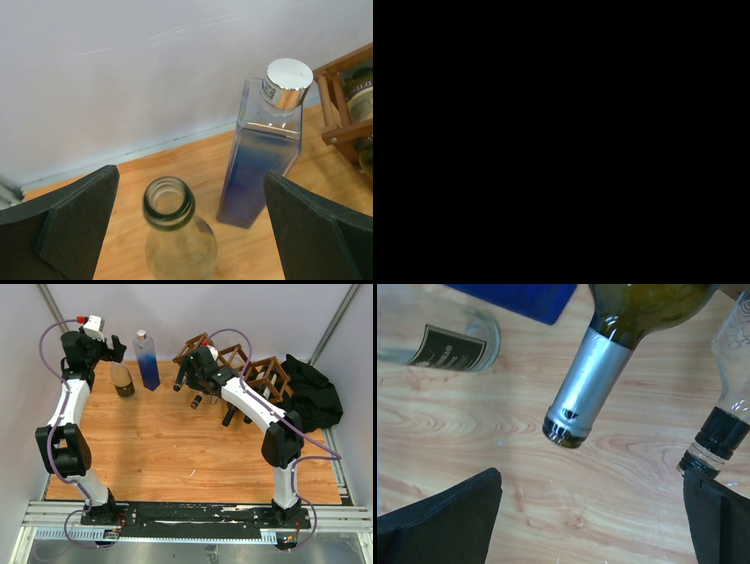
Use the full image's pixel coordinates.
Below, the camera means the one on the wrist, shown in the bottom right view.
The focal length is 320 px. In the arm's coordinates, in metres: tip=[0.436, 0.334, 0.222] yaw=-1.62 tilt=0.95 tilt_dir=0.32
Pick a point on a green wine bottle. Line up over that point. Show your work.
Green wine bottle: at (589, 385)
Where the gripper would land: (687, 453)
Error right in the image: about -0.015 m
Error up in the image: about 0.047 m
Image right, in the arm's axes = (cos(yaw), sin(yaw)) = (cos(-1.62), sin(-1.62)) = (-0.049, -0.999)
Image up, in the arm's axes = (-sin(yaw), cos(yaw)) = (0.999, -0.049)
Move = error right * image right + error up * image up = -0.015 * (-0.049, -0.999) + 0.047 * (0.999, -0.049) = (0.048, 0.013) m
Goal = tip + move = (0.436, 0.334) + (0.048, 0.013) = (0.484, 0.347) m
Length of the move = sqrt(0.048^2 + 0.013^2) = 0.050 m
Lined up before the move (within 0.02 m)? 0.050 >= 0.02, so no
